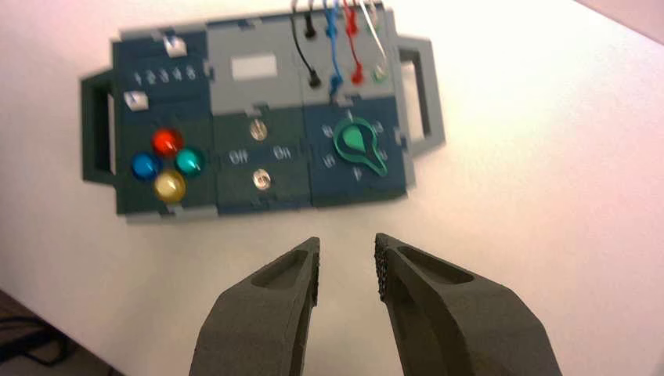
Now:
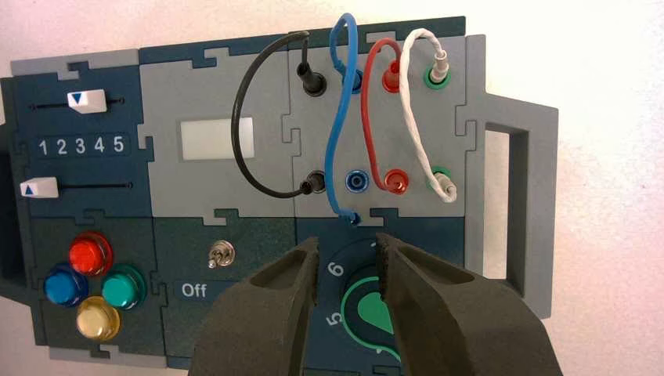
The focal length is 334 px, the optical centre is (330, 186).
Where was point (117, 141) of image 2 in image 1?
[191, 73]
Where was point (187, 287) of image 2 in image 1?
[234, 157]
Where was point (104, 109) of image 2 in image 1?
[186, 54]
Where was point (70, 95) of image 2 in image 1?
[168, 42]
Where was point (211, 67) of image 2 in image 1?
[252, 30]
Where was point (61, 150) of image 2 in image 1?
[152, 82]
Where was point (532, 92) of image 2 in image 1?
hidden
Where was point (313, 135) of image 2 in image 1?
[311, 61]
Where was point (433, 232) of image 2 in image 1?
[379, 105]
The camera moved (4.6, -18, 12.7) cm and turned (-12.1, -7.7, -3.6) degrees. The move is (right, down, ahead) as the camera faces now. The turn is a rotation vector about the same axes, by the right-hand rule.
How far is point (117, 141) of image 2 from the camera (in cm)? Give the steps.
Same point in image 1: (191, 73)
Lens distortion: small
Without the rotation = (191, 73) rotated by (12.1, 7.7, 3.6) degrees = (240, -13)
Disparity in y = -13 − 141 = -154 px
Pixels from centre = -13 − 186 = -199 px
Depth = (focal length × move down − pixels from centre × move ahead) ÷ disparity = (334 × (-18) − (-199) × 12.7) ÷ (-154) = (-6012 − (-2527.3)) ÷ (-154) = -3484.7 ÷ (-154) = 22.6 cm
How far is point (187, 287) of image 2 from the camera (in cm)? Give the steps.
Same point in image 1: (234, 157)
Lens distortion: small
Without the rotation = (234, 157) rotated by (12.1, 7.7, 3.6) degrees = (282, 81)
Disparity in y = 81 − 287 = -206 px
Pixels from centre = 81 − 186 = -105 px
Depth = (focal length × move down − pixels from centre × move ahead) ÷ disparity = (334 × (-18) − (-105) × 12.7) ÷ (-206) = (-6012 − (-1333.5)) ÷ (-206) = -4678.5 ÷ (-206) = 22.7 cm
